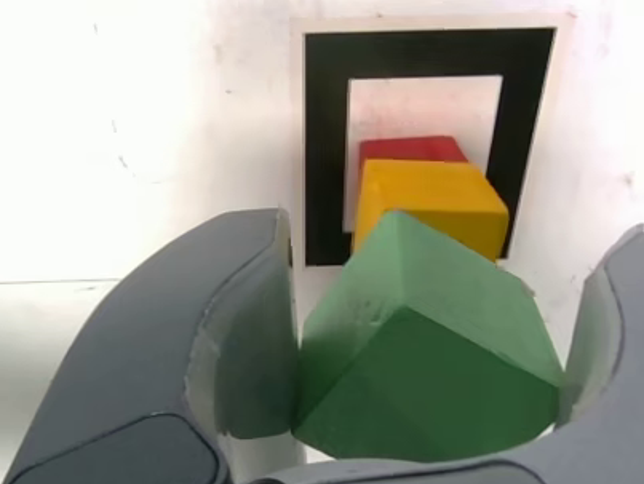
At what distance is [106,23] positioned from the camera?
0.232 m

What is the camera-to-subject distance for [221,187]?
0.271 metres

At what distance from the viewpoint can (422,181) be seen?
213 mm

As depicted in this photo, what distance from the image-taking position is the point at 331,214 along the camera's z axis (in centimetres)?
28.3

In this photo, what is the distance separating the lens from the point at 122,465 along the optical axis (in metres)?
0.068

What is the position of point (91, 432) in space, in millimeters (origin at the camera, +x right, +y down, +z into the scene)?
(-28, 23, 72)

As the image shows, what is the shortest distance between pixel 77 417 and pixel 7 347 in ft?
0.874

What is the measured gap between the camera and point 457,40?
248 millimetres

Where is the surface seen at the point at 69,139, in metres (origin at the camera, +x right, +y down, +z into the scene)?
(-0.104, -0.042, 0.253)

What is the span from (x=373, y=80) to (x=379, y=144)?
2.7 centimetres

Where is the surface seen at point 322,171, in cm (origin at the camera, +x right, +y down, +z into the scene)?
(0.0, -3.0, 27.1)

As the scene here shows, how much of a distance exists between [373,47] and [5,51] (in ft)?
0.461

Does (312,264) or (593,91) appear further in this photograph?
(312,264)

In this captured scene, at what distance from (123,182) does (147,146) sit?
0.067ft

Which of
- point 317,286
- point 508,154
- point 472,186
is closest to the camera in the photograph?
point 472,186

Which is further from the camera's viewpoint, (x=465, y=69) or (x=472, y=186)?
(x=465, y=69)

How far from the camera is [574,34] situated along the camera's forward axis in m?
0.251

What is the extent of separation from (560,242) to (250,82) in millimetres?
163

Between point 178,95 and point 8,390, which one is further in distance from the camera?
point 8,390

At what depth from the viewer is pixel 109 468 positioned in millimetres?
68

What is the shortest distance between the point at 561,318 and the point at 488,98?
0.426 ft

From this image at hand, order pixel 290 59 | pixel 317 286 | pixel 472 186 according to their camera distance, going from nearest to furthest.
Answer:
pixel 472 186 → pixel 290 59 → pixel 317 286

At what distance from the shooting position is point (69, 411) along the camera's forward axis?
7.6 cm
